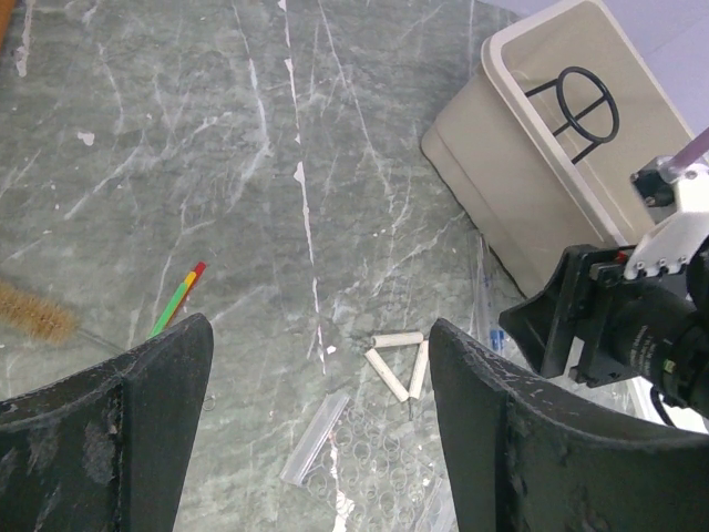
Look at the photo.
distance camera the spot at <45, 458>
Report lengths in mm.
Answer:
approx. 64 millimeters
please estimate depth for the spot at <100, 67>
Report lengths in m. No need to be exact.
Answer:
approx. 0.39 meters
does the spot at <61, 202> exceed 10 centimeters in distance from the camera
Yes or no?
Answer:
yes
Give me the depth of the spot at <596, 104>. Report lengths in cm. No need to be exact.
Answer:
approx. 51 centimeters
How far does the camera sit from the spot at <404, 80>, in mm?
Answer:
approx. 542 millimeters
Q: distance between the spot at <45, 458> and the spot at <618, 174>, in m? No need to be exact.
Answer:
approx. 0.63 meters
